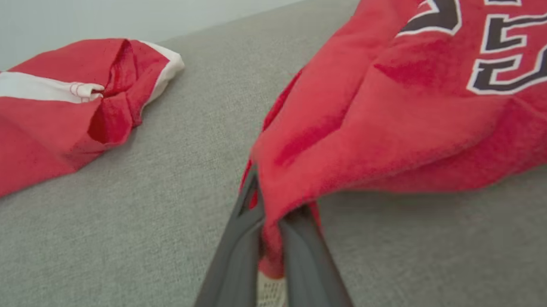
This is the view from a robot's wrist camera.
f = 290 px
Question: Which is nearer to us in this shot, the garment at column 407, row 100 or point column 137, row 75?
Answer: the garment at column 407, row 100

